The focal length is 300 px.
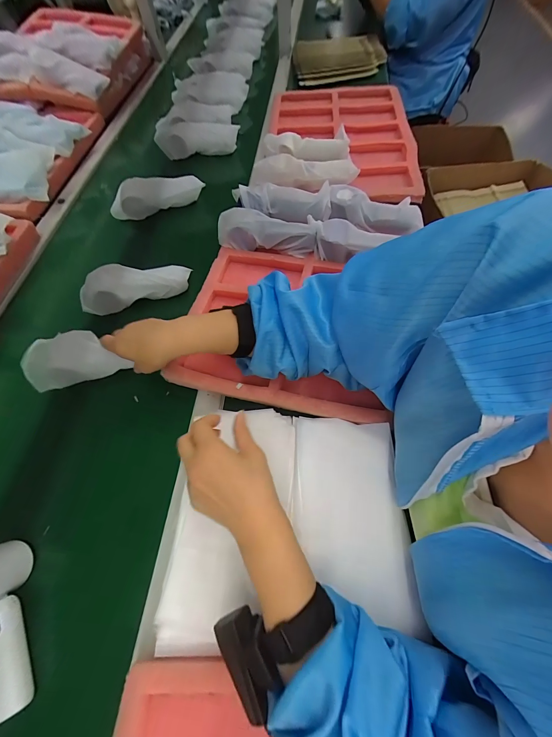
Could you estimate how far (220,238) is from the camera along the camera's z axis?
532 mm

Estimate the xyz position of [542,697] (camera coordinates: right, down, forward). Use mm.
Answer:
(126, 155, 140)

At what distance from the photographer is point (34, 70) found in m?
0.708

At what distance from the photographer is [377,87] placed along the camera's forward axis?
797 mm

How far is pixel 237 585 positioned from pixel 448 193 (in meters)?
1.251

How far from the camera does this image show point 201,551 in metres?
0.332

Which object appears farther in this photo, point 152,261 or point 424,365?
point 152,261

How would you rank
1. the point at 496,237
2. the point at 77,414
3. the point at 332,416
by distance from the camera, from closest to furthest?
the point at 496,237
the point at 332,416
the point at 77,414

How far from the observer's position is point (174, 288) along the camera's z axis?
0.506 m

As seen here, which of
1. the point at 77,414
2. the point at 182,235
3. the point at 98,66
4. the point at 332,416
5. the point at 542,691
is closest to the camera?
the point at 542,691

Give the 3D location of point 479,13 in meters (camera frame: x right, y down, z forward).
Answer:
(0.671, -1.170, 0.978)

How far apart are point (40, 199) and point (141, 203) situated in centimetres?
22.5

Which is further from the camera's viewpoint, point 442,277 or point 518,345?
point 442,277

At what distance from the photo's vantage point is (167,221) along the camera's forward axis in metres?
0.653

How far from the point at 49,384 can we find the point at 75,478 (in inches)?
5.56

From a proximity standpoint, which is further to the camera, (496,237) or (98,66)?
(98,66)

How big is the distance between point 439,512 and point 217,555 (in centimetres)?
23.5

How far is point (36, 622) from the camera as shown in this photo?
349mm

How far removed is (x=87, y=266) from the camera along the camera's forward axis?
2.425 ft

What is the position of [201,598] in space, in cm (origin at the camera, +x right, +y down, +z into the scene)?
(-7.8, 24.1, 31.2)

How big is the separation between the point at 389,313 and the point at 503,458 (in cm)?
14.0

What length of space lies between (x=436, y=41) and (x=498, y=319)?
1.403m

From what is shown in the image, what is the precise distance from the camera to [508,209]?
201mm
